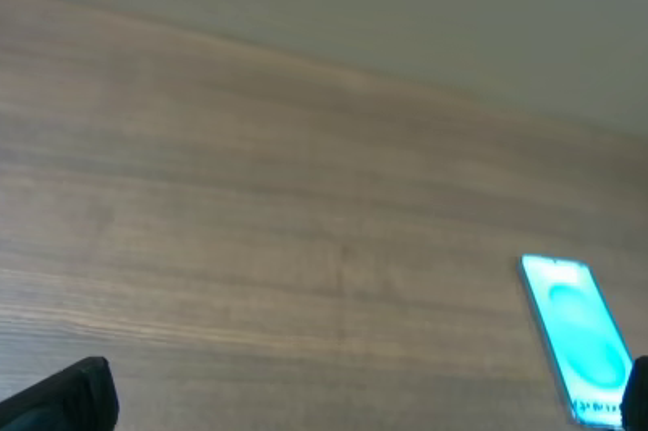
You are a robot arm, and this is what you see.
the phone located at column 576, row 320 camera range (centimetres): 41.4
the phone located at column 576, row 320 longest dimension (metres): 0.146
